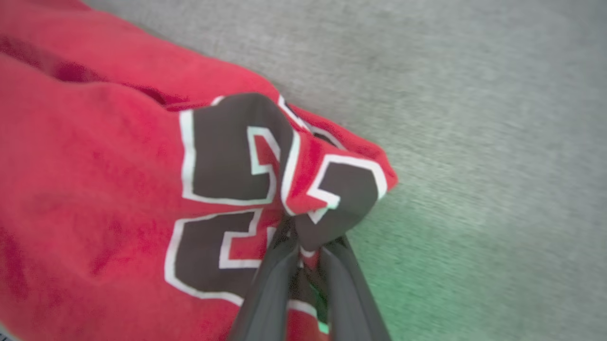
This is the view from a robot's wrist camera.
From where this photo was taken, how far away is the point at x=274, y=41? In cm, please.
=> 9.9 cm
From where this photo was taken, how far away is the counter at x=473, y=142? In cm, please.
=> 9.4 cm
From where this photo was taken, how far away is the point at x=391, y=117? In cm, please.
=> 9.6 cm
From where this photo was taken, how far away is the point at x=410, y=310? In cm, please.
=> 9.8 cm
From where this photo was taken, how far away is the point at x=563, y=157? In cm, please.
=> 9.3 cm
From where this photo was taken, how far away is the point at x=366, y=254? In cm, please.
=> 9.8 cm
